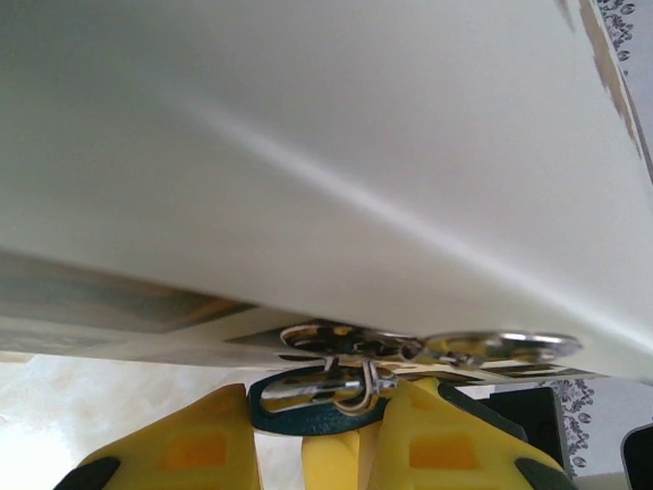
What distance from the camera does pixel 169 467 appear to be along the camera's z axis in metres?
0.062

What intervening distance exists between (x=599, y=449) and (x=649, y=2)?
573 mm

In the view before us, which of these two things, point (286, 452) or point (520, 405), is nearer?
point (520, 405)

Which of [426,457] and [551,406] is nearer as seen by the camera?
[426,457]

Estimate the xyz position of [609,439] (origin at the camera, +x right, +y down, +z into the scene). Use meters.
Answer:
(0.360, 0.247, 0.574)

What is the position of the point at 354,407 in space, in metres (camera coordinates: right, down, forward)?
(0.005, 0.028, 0.078)

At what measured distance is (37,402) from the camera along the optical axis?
5.51 inches

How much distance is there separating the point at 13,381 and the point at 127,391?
41 mm

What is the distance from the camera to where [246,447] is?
66 mm

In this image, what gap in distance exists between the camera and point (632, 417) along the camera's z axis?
1.843 ft

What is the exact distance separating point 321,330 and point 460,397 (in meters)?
0.088

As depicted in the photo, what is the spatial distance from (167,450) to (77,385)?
0.107m

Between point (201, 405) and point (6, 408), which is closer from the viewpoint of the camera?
point (201, 405)

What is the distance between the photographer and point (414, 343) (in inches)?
2.96

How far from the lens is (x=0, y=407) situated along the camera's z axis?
0.131 metres

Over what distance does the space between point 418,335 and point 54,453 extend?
0.141 m

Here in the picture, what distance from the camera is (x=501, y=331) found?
2.72 inches

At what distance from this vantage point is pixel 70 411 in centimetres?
14.9

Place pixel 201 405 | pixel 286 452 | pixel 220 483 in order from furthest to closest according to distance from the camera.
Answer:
pixel 286 452 → pixel 201 405 → pixel 220 483

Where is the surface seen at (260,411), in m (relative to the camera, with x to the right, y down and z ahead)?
(-0.012, 0.029, 0.077)

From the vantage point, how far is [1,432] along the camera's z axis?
132 mm

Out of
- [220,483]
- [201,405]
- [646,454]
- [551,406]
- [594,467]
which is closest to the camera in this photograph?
[220,483]
